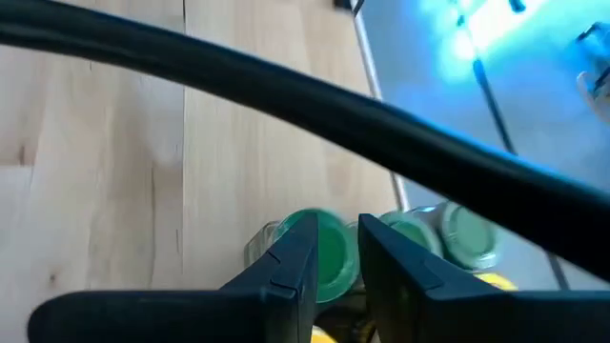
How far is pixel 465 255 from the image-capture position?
0.18 meters

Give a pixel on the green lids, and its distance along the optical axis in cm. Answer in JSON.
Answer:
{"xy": [329, 250], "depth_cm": 14.9}

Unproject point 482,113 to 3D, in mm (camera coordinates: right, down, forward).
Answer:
(1145, -391, 2024)

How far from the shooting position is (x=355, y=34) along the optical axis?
378mm

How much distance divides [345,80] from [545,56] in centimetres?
306.3

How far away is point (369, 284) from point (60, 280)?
255 millimetres

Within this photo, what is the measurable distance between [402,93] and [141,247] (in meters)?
1.81

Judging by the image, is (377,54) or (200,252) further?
(377,54)

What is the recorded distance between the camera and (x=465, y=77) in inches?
82.95

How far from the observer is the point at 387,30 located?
2.02 m

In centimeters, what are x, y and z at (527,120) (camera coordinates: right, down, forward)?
(152.2, -36.6, 213.0)

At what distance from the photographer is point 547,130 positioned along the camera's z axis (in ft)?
7.11

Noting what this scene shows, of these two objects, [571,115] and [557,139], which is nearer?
[557,139]

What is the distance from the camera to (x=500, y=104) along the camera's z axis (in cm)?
209.9

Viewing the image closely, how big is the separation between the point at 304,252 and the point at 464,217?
0.492 ft

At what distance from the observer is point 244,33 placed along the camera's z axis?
0.32 m

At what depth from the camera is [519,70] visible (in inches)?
92.10

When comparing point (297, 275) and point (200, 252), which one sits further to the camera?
point (200, 252)
